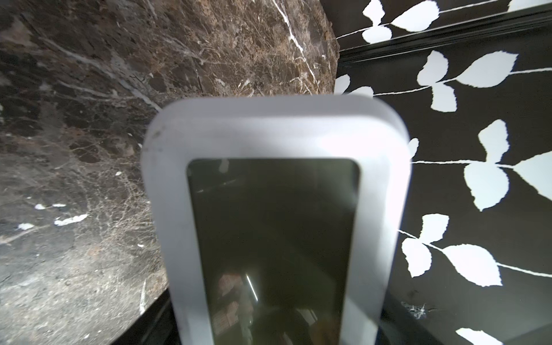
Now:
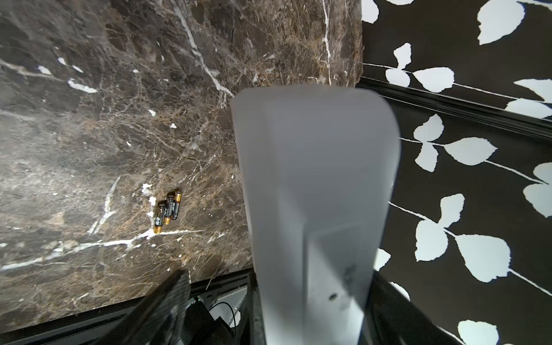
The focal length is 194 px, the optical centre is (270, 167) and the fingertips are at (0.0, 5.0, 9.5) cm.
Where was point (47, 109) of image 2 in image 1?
[45, 261]
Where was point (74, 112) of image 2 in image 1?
[73, 248]
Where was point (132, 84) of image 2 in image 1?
[120, 187]
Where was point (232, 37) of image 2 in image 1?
[200, 86]
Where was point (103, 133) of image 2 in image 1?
[111, 250]
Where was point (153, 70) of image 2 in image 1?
[136, 162]
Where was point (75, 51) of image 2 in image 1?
[49, 190]
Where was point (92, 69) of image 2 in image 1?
[74, 197]
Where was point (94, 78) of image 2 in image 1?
[80, 204]
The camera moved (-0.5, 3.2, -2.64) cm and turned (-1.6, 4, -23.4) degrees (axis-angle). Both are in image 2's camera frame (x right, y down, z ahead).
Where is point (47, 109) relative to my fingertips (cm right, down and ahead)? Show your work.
Same point in image 1: (45, 261)
Lens distortion: small
With the camera's turn undone = (45, 261) rotated by (1.6, -4, 23.4) degrees = (-8, 155)
Shift in x = -8 - 47 = -55 px
Pixels from centre = -8 - 270 = -278 px
Depth = (focal length * move right - pixels from centre * move ahead) / shift = (194 * (-0.5) - (-278) * (-2.64)) / (-55) = (-97 - 733.92) / (-55) = -830.92 / (-55) = 15.1 cm
Right of the camera: about -17.5 cm
Down from the camera: about -4.2 cm
From the fingertips = (right, down, depth) - fingertips = (-17.5, -4.2, 15.1) - (0.0, 5.0, 9.5) = (-17.5, -9.2, 5.6) cm
Between the fingers? no
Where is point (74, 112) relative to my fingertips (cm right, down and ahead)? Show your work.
Same point in image 1: (73, 248)
Lens distortion: small
With the camera's turn undone = (73, 248) rotated by (1.6, -4, 23.4) degrees = (28, 154)
Shift in x = 28 - 74 = -46 px
Pixels from centre = 28 - 270 = -242 px
Depth = (focal length * move right - pixels from centre * move ahead) / shift = (194 * (-0.5) - (-242) * (-2.64)) / (-46) = (-97 - 638.88) / (-46) = -735.88 / (-46) = 16.0 cm
Right of the camera: about -16.3 cm
Down from the camera: about -4.2 cm
From the fingertips = (right, down, depth) - fingertips = (-16.3, -4.2, 16.0) - (0.0, 5.0, 9.5) = (-16.3, -9.2, 6.5) cm
Between the fingers? no
